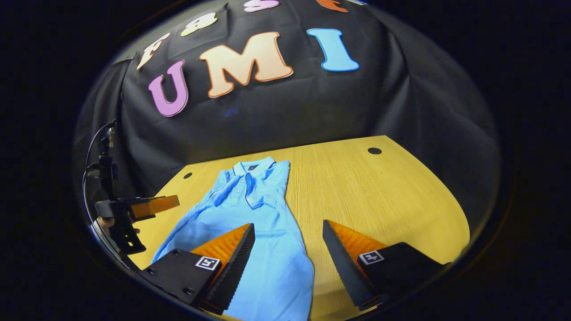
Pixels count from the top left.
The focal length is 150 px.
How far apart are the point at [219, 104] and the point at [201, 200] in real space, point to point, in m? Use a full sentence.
Taking depth into account, the point at [219, 104] and the point at [201, 200] are 0.433 metres apart.
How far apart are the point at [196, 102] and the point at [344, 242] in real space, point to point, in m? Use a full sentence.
Taking depth into account, the point at [196, 102] and the point at [344, 242] are 0.700 metres apart.
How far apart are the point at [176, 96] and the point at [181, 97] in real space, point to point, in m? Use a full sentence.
Taking depth into account, the point at [176, 96] and the point at [181, 97] are 0.037 metres apart.
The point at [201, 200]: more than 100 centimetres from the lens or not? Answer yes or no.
No
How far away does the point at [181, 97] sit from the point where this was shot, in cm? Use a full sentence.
The distance from the camera to the point at [181, 97] is 44.3 centimetres.
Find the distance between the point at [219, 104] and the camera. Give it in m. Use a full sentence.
The distance from the camera to the point at [219, 104] is 0.504 metres.
